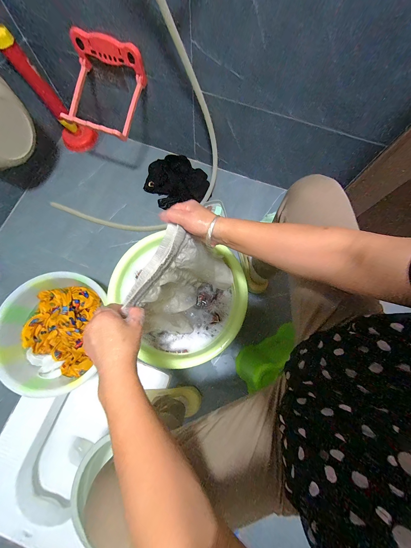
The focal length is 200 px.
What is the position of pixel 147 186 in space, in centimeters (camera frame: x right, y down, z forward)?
(-24.4, -36.9, 86.3)

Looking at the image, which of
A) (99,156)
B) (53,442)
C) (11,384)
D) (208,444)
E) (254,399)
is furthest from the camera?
(99,156)

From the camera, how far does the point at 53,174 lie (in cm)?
91.1

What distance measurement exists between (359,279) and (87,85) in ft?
3.42

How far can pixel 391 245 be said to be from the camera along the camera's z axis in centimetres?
24.5

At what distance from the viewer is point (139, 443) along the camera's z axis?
222mm

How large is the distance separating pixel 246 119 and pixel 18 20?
80.7 centimetres

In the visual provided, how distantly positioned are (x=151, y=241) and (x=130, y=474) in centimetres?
56.7

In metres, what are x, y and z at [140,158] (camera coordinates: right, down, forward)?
(-0.297, -0.530, 0.938)

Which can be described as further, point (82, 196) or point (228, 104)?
point (82, 196)

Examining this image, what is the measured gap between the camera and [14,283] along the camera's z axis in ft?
2.63

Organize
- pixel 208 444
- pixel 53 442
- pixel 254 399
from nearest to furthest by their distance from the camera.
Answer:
pixel 208 444
pixel 254 399
pixel 53 442

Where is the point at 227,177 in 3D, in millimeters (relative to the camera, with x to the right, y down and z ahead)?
(99, -441, 933)

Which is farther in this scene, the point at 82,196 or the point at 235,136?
the point at 82,196

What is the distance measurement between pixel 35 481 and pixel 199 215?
102.0 centimetres

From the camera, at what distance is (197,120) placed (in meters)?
0.74

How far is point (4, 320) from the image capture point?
2.084 ft

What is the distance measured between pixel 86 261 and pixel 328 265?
0.84 meters

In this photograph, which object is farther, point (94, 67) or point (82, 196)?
point (82, 196)

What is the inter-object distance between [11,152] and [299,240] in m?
0.93

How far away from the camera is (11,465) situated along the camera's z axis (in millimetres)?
695

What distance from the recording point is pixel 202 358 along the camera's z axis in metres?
0.56

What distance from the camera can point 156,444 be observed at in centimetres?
22.6
